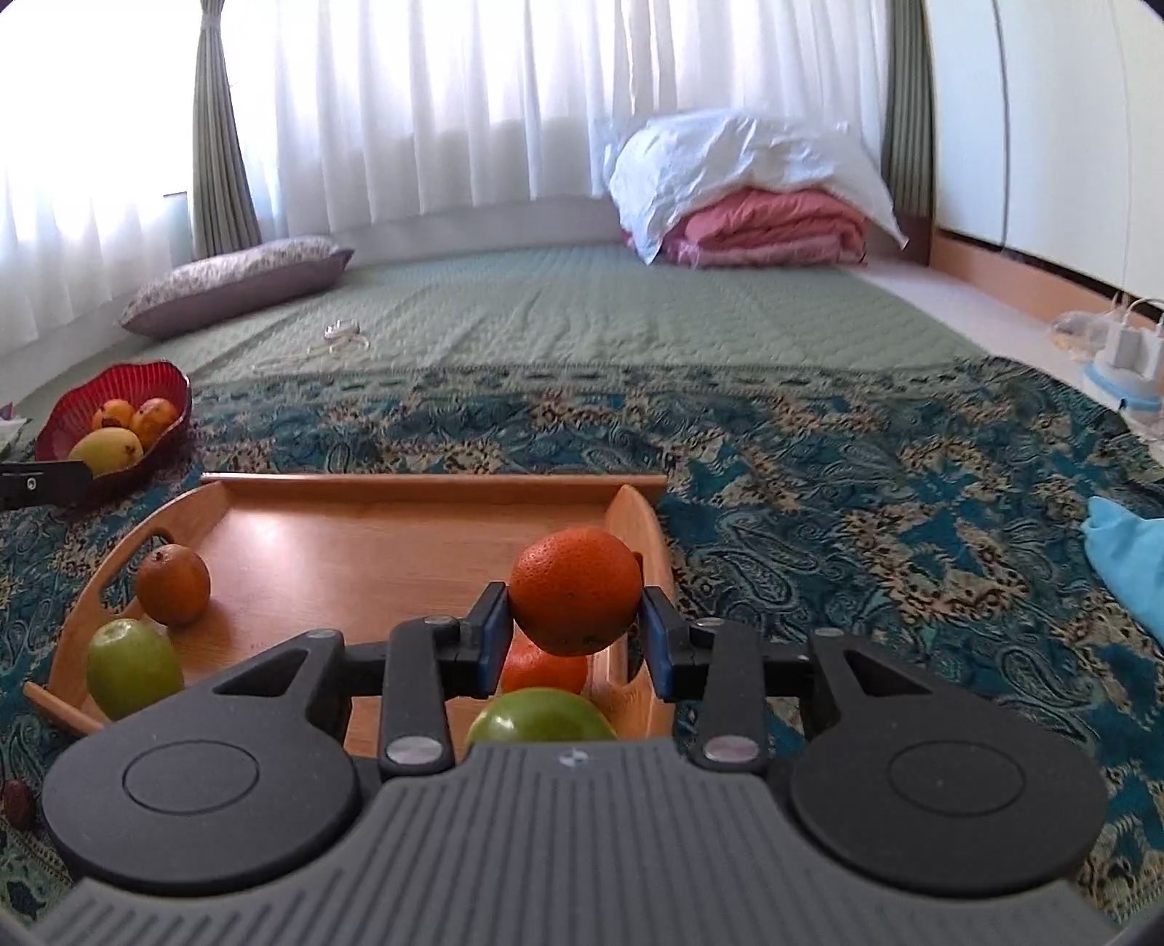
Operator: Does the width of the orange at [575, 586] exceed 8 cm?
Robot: nope
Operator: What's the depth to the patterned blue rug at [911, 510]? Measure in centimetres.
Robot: roughly 32.6 cm
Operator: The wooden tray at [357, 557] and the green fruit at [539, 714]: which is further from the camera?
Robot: the wooden tray
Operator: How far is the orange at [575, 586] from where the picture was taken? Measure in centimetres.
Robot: roughly 12.5 cm
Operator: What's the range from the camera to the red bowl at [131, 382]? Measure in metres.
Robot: roughly 0.507 m
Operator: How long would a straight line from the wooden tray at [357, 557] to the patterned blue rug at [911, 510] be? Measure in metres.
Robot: roughly 0.372 m
